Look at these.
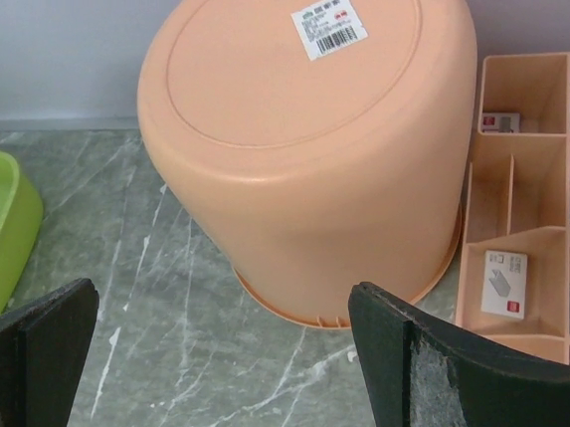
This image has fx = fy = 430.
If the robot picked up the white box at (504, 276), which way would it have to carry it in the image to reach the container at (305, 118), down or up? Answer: up
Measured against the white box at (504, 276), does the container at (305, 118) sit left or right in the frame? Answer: left
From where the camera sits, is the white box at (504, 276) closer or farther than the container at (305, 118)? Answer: farther
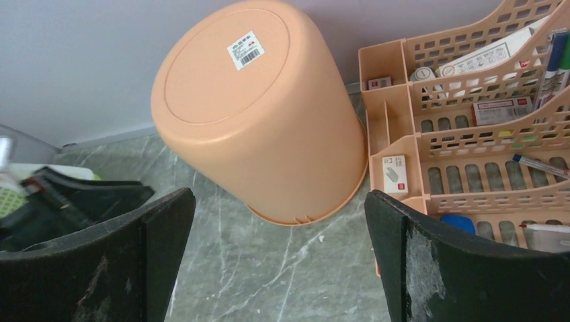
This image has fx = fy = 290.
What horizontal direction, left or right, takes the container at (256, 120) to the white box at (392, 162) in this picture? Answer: right
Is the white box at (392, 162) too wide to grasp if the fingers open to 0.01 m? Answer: yes
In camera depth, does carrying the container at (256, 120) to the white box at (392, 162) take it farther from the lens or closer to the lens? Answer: farther
